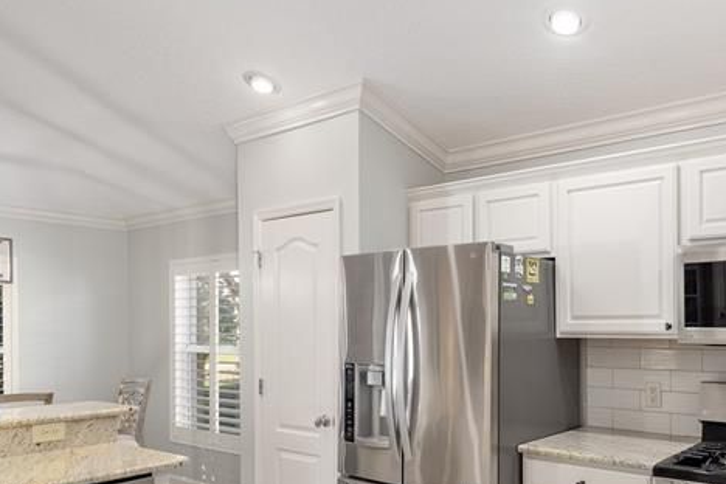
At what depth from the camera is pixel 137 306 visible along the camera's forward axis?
7.12 meters

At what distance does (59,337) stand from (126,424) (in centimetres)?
138

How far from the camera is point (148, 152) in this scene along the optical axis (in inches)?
208

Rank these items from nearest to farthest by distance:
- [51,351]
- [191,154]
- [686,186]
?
[686,186], [191,154], [51,351]

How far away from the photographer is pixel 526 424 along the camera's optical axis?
116 inches

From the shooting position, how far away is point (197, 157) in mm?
5167

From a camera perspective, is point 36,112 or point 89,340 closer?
point 36,112

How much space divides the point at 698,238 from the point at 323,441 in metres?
2.21

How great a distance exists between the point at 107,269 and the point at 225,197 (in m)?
1.94

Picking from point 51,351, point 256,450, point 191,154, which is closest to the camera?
point 256,450

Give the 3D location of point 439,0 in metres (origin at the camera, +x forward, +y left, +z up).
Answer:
(2.95, -0.34, 0.98)

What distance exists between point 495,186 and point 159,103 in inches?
83.9

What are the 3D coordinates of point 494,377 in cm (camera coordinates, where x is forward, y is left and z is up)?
(281, -57, -59)

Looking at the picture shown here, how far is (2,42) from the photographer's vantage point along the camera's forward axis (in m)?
3.90

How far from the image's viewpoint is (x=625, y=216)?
117 inches

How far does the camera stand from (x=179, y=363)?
6450mm

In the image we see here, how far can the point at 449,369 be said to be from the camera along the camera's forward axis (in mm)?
2928

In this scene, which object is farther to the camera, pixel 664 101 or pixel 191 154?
pixel 191 154

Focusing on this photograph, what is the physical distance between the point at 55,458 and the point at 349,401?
1258mm

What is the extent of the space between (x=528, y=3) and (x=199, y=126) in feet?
8.03

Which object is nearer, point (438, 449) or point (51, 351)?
point (438, 449)

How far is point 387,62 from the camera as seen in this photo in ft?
11.3

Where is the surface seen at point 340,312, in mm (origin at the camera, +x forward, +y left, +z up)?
(3512, 95, -375)
